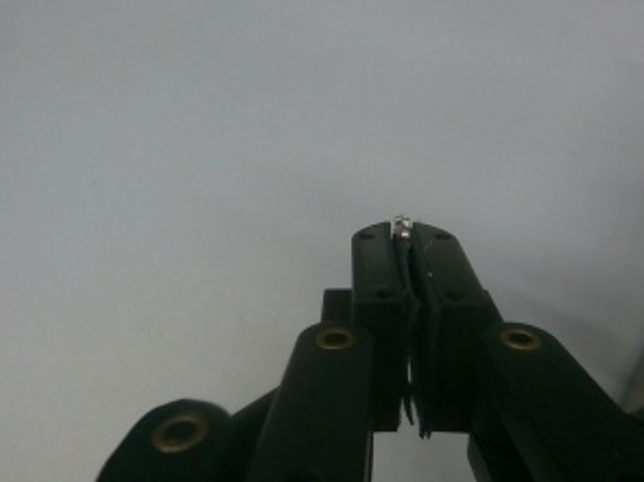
Query: What's the camera's distance to the surface at x=208, y=201 in m? Round it. Digits only.
Result: 0.25
Query: Please identify which of the surface at x=597, y=219 and the surface at x=485, y=384 is nearest the camera.
Result: surface at x=485, y=384
Query: Which one is more in the foreground, the surface at x=398, y=280 or the surface at x=415, y=59?
Result: surface at x=398, y=280
